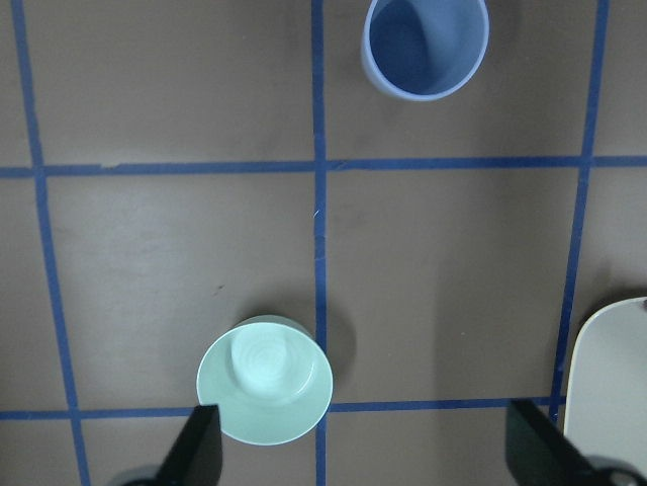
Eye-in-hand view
The spot at pixel (x=614, y=214) sits 42.8cm from the camera.
Going straight from the spot at pixel (x=247, y=336) to the spot at pixel (x=366, y=368) covers 11.9cm.
Relative to the camera, the spot at pixel (x=366, y=368) sits at a depth of 45.8cm.
The distance from the camera to the spot at pixel (x=247, y=336) is 44.5cm.
The spot at pixel (x=331, y=289) sits 43.8cm from the camera.
The range from the camera to the spot at pixel (x=216, y=272) is 43.1cm.
